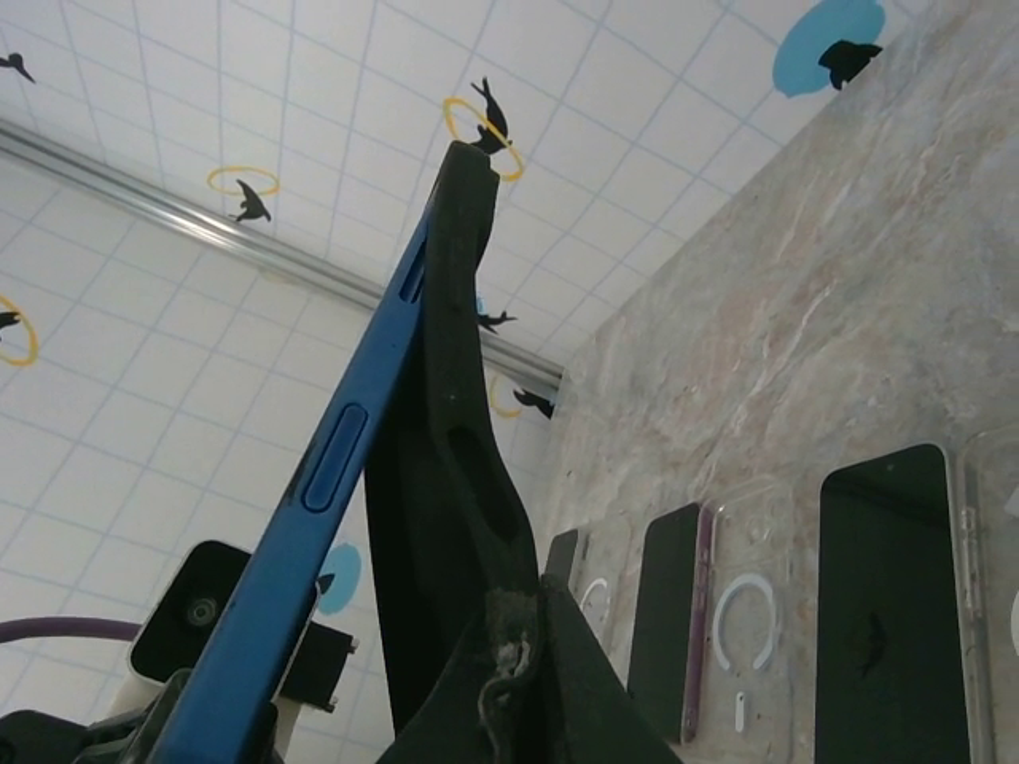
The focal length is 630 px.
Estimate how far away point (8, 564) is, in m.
0.633
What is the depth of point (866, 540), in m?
0.282
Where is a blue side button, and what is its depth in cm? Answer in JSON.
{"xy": [330, 468], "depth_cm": 9.1}
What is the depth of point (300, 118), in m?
0.669
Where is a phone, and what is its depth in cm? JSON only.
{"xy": [666, 656], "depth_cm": 38.6}
